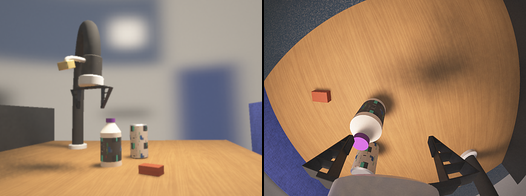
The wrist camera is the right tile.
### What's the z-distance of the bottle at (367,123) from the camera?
roughly 7.8 inches

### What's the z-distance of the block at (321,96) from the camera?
roughly 11.0 inches

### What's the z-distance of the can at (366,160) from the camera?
roughly 10.3 inches

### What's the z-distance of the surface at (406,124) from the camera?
roughly 13.0 inches

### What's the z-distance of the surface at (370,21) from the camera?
roughly 9.5 inches

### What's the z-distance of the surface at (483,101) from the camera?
roughly 12.2 inches

